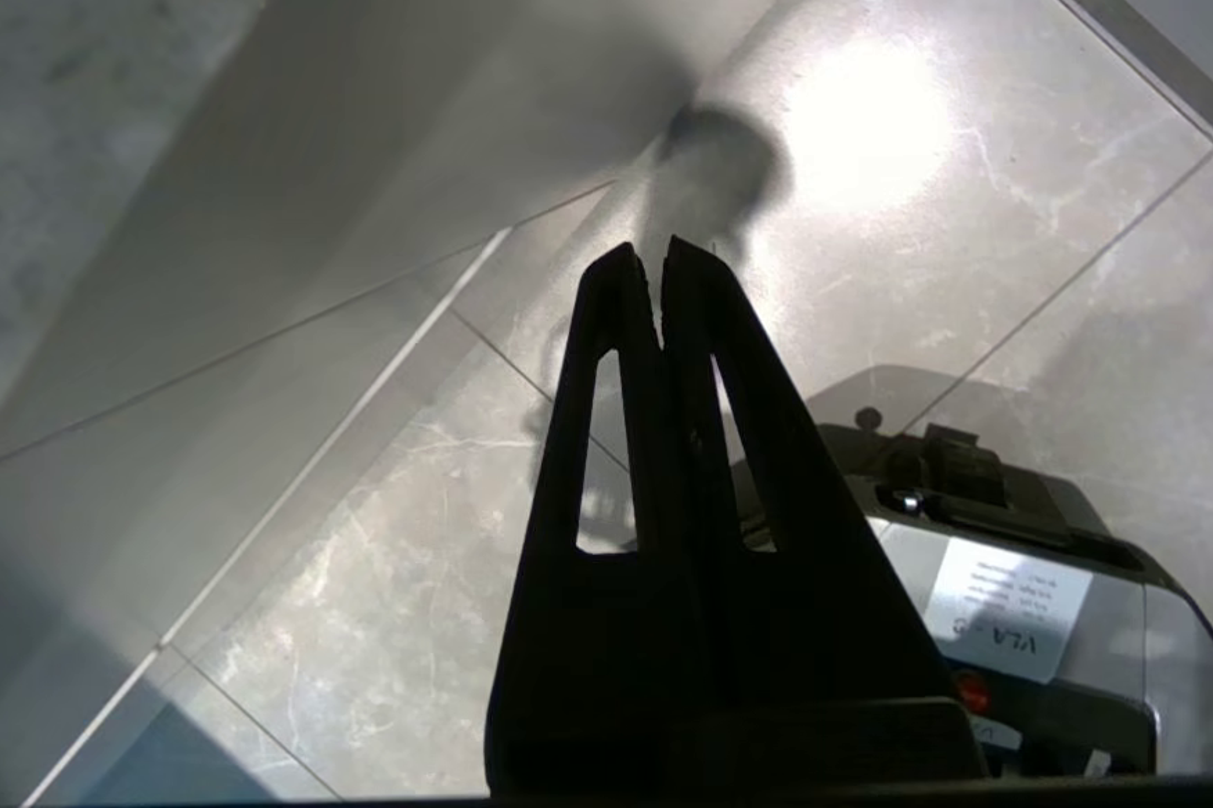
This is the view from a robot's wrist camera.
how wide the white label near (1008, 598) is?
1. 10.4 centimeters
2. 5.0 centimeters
1
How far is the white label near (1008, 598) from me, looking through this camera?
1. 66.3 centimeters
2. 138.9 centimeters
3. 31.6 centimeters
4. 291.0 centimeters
1
